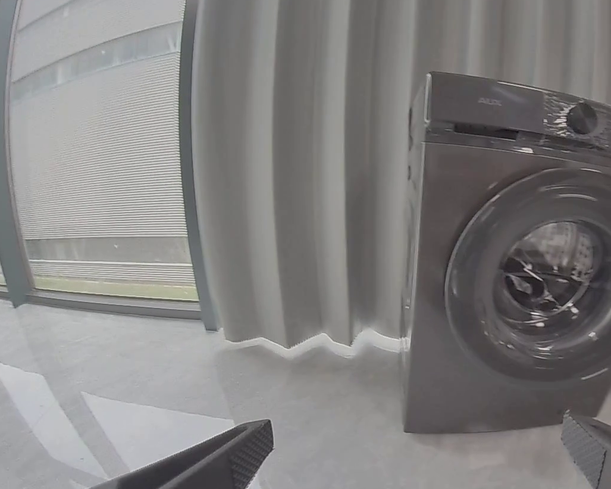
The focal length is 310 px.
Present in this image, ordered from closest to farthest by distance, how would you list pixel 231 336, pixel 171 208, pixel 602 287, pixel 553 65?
pixel 602 287, pixel 553 65, pixel 231 336, pixel 171 208

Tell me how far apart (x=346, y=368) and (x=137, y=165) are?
4.031 ft

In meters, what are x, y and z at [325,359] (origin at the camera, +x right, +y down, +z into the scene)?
(0.058, 0.406, 1.069)

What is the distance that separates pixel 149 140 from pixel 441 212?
4.186 ft

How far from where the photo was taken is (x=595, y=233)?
44.0 cm

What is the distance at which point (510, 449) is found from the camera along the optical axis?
0.564 meters

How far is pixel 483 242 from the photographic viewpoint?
47.8 cm

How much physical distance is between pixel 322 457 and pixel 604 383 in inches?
30.59

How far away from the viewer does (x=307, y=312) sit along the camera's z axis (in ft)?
3.704

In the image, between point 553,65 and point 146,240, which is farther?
point 146,240

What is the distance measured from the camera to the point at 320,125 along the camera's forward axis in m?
0.935

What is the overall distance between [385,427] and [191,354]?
77.8cm

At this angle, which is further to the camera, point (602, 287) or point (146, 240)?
point (146, 240)

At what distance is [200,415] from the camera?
2.819 feet

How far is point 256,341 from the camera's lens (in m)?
1.214

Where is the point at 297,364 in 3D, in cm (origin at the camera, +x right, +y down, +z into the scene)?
(-4.1, 41.6, 106.0)

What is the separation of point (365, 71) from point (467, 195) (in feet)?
1.873

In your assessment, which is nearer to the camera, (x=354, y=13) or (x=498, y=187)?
(x=498, y=187)

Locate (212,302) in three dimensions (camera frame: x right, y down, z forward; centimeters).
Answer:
(-37.5, 22.1, 124.7)

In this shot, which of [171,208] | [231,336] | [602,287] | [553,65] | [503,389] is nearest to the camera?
[602,287]

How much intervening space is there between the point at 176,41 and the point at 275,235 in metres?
0.907

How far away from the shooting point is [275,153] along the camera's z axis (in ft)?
3.084

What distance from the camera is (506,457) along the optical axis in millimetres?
546
